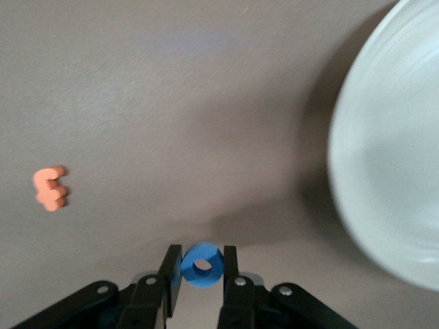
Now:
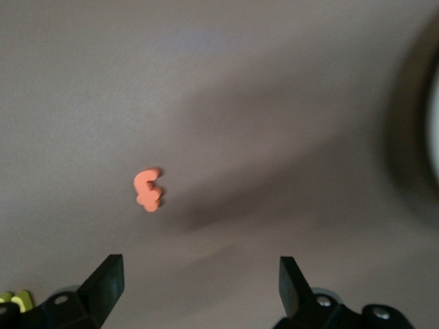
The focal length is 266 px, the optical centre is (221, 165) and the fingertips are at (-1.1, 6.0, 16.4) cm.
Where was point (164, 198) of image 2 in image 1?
[68, 198]
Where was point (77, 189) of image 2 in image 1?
out of view
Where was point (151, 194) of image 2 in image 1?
[52, 193]
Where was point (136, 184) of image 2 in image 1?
[35, 180]
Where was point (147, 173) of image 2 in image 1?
[48, 170]
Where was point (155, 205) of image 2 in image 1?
[55, 205]
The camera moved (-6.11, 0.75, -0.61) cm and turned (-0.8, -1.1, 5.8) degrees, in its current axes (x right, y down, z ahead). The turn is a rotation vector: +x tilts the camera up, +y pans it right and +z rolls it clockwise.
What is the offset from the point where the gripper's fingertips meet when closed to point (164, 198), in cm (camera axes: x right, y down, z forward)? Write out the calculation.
Same point in image 1: (68, 198)
Lens distortion: small
Without the rotation = (68, 198) rotated by (0.8, 1.1, -5.8) degrees = (79, 209)
Shift in x = 79 - 164 = -85 px
Pixels from centre = 79 - 221 = -142 px
Depth = (focal length * move right - pixels from centre * move ahead) / shift = (266 * (-6.11) - (-142) * (-0.61)) / (-85) = (-1625.26 - 86.62) / (-85) = -1711.88 / (-85) = 20.1 cm
Right of the camera = (x - centre x) * depth / focal length = (164 - 221) * 20.1 / 266 = -4.3 cm
Down from the camera = (y - centre y) * depth / focal length = (198 - 165) * 20.1 / 266 = 2.5 cm
From the fingertips = (right, down, depth) - fingertips = (-4.3, 2.5, 20.1) - (-1.1, 6.0, 16.4) = (-3.2, -3.5, 3.7) cm
Between the fingers? no
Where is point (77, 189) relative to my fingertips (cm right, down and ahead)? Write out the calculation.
Same point in image 1: out of view, so can't triangulate
Depth ≈ 19.9 cm
Right of the camera = (x - centre x) * depth / focal length = (77 - 221) * 19.9 / 266 = -10.8 cm
Down from the camera = (y - centre y) * depth / focal length = (189 - 165) * 19.9 / 266 = 1.8 cm
From the fingertips = (right, down, depth) - fingertips = (-10.8, 1.8, 19.9) - (-1.1, 6.0, 16.4) = (-9.7, -4.2, 3.5) cm
Between the fingers? no
